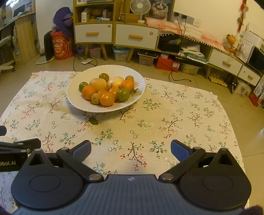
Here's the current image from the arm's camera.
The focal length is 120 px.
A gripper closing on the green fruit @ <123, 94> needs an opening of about 3 cm.
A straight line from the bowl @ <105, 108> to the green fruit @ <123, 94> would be 5 cm long.
